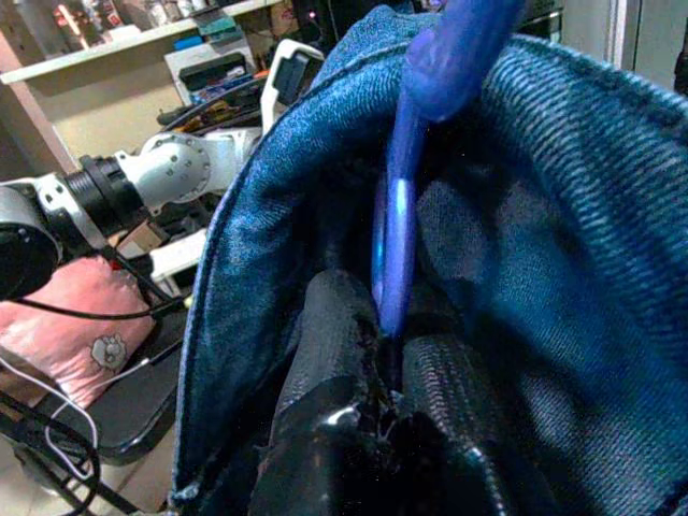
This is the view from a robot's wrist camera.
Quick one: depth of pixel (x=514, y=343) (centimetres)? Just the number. 10.4
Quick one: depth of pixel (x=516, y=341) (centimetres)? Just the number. 10.4
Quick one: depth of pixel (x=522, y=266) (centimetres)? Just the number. 9.7
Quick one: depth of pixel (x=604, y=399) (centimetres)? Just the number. 8.6
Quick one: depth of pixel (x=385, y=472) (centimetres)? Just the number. 6.0
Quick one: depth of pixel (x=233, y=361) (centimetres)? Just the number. 12.3
